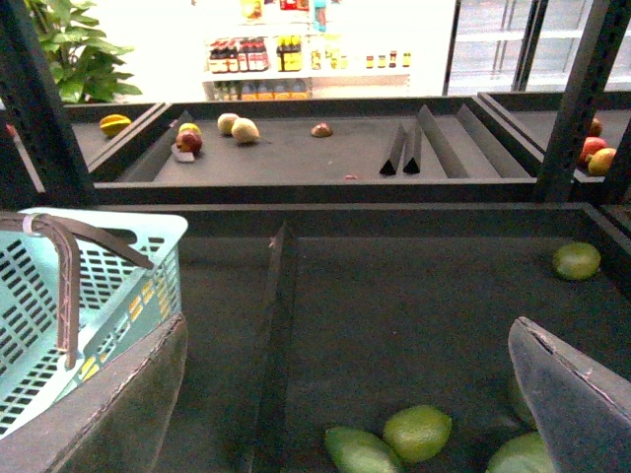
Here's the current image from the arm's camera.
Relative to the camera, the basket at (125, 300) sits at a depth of 0.438 m.
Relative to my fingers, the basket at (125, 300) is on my left.
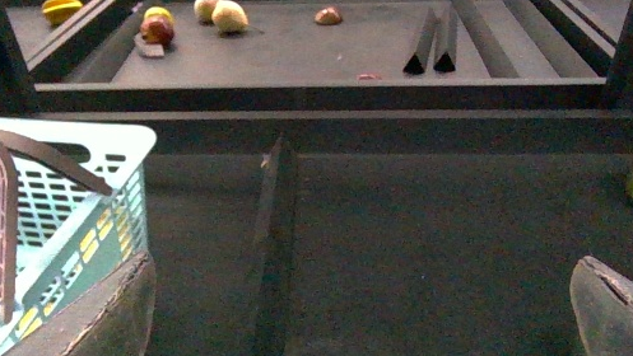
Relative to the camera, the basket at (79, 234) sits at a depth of 0.441 m.
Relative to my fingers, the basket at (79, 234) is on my left.
